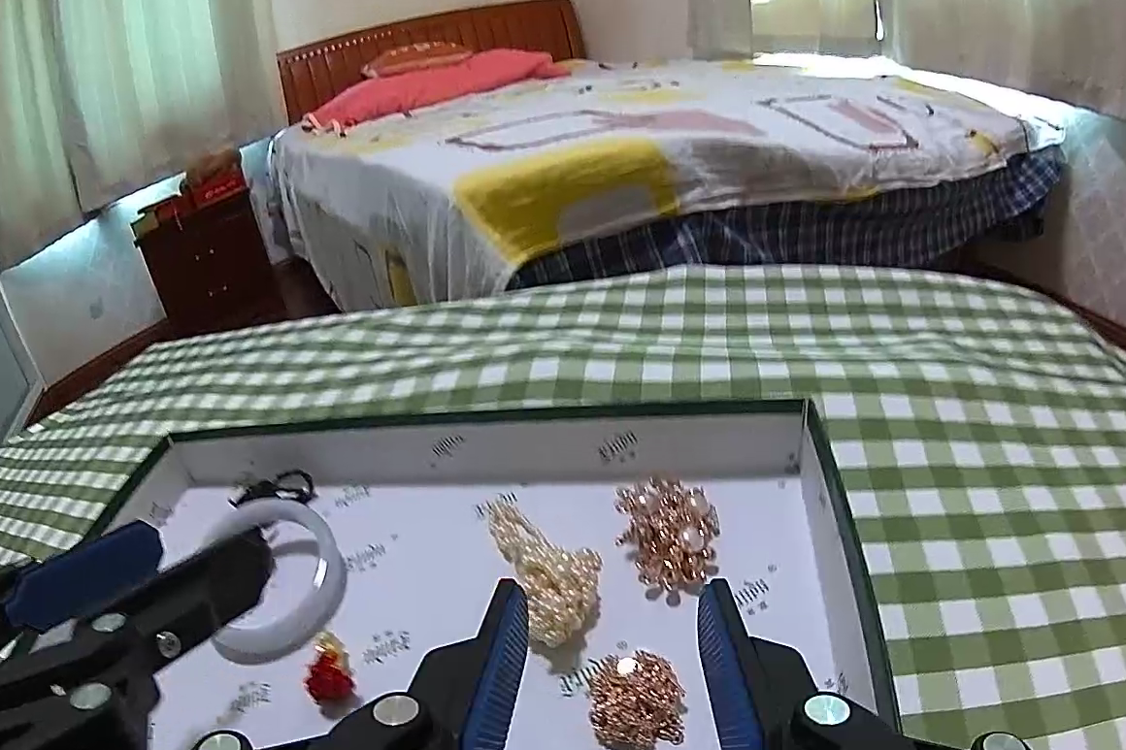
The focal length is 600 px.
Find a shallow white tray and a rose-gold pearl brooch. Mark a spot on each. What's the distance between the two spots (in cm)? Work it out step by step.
Shallow white tray: pixel (818, 492), depth ≈ 20.7 cm
Rose-gold pearl brooch: pixel (671, 537), depth ≈ 20.5 cm
Gap in the image plane ≈ 5.6 cm
Depth gap = 20.7 - 20.5 = 0.2 cm
Total distance = sqrt(gap in the image plane^2 + depth gap^2) = sqrt(5.6^2 + 0.2^2) = 5.6 cm
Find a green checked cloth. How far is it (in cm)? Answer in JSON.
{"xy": [1099, 552], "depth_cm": 18.3}
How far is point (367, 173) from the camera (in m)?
0.67
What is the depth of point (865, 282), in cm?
40.5
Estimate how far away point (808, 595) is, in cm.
19.2
